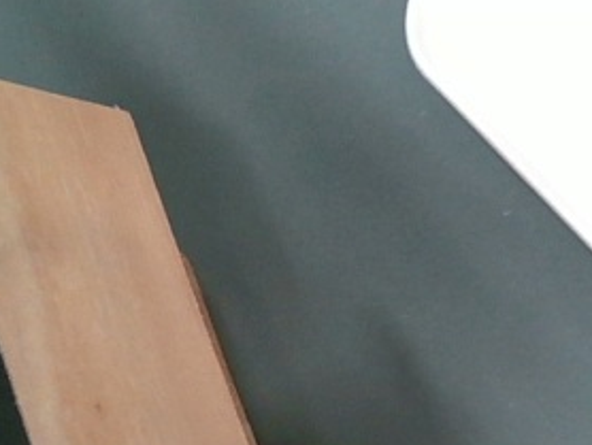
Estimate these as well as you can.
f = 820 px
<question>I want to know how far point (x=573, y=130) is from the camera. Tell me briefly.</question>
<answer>The depth is 33.9 centimetres.</answer>
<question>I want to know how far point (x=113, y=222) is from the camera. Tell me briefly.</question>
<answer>The depth is 26.3 centimetres.</answer>
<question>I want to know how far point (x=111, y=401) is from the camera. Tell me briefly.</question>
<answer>The depth is 22.1 centimetres.</answer>
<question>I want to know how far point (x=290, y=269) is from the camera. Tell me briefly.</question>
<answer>The depth is 41.9 centimetres.</answer>
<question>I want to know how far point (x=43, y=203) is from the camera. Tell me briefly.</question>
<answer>The depth is 24.7 centimetres.</answer>
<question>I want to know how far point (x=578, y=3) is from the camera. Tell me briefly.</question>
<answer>The depth is 33.9 centimetres.</answer>
